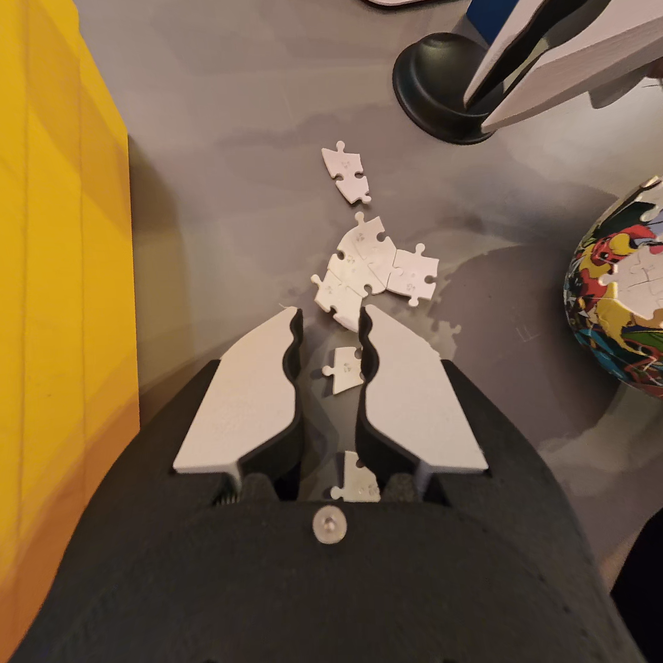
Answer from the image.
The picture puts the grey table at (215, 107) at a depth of 17.4 cm.
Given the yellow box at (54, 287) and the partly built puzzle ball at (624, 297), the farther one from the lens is the partly built puzzle ball.
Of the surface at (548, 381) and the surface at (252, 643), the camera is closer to the surface at (252, 643).
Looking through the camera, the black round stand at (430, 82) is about 19.3 cm away.
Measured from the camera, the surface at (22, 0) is 7.9 cm away.
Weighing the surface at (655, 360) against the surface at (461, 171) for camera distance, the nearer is the surface at (655, 360).
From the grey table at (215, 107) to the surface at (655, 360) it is 27.0 cm.
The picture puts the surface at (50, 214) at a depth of 8.2 cm.
